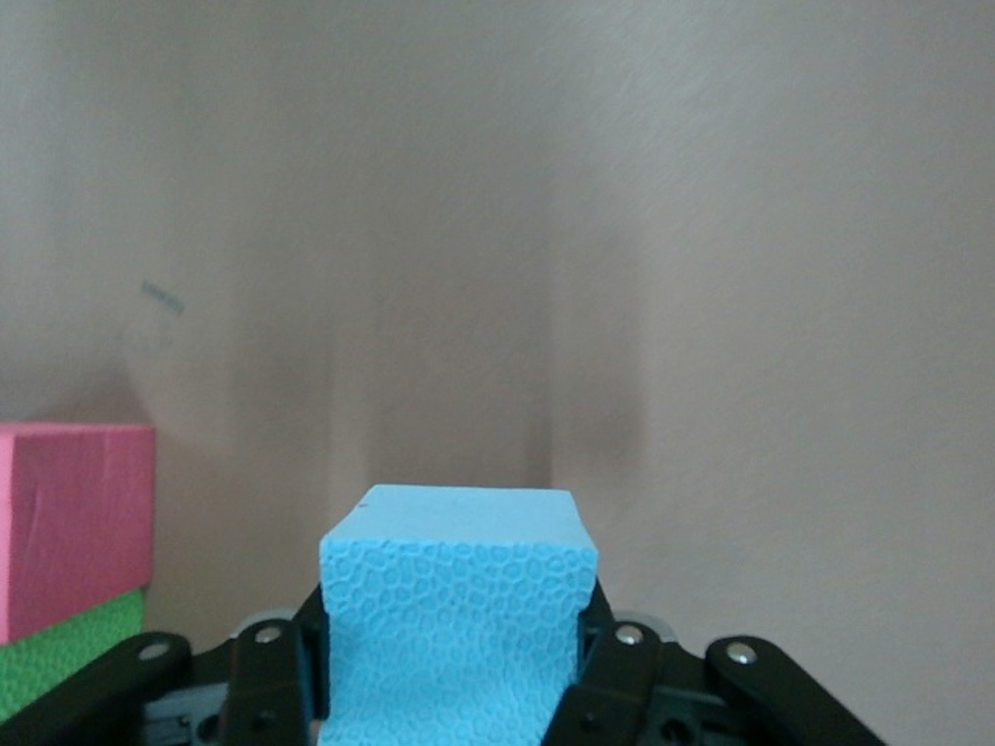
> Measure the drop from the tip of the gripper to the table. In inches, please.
1.9 in
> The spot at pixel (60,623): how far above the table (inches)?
1.5 in
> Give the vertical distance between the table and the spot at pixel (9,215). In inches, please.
0.0 in
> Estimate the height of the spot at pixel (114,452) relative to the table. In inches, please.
0.8 in
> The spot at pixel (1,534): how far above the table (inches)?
2.3 in
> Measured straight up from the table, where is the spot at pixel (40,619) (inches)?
1.8 in
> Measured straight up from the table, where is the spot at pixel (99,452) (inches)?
1.1 in
